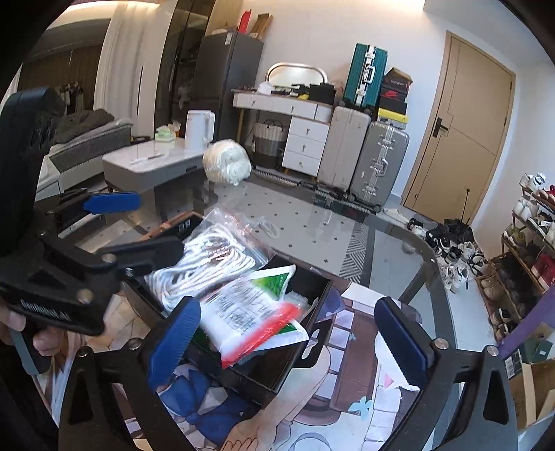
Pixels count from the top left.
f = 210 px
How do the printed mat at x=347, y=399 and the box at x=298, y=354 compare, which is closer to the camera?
The box.
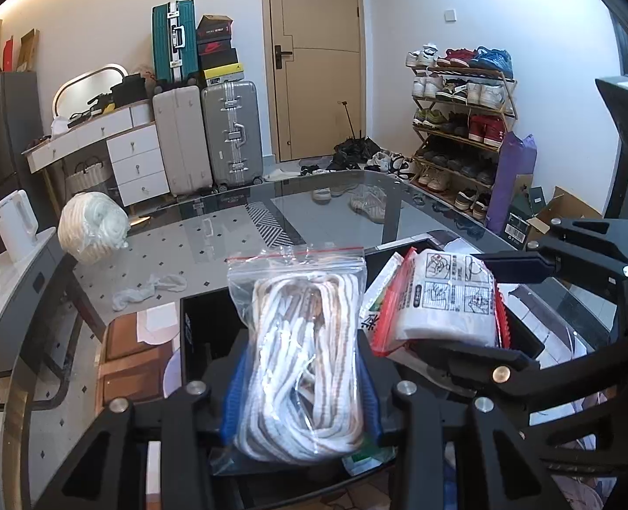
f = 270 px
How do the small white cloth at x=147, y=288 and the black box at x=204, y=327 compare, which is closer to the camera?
The black box.
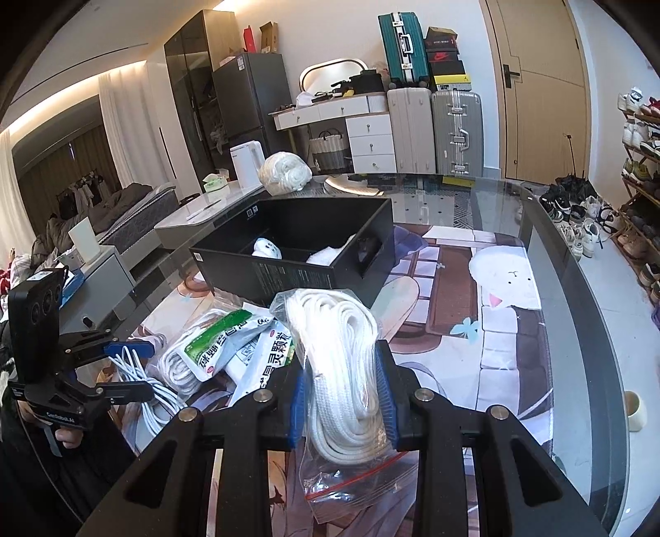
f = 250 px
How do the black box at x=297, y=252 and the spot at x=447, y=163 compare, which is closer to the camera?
The black box at x=297, y=252.
